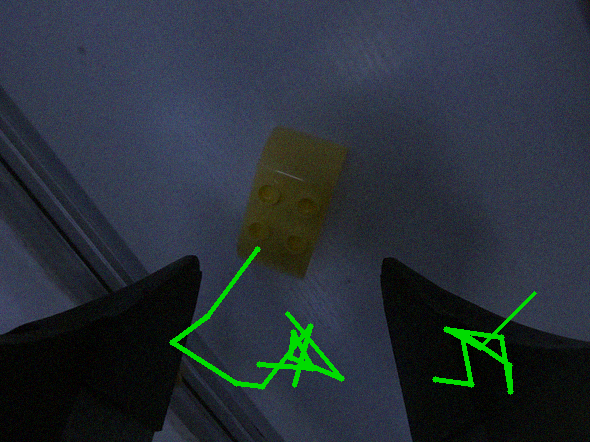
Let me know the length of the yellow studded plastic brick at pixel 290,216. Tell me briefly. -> Roughly 0.057m.
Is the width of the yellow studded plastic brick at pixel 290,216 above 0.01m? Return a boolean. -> true
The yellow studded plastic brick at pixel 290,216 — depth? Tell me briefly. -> 0.142m, roughly.
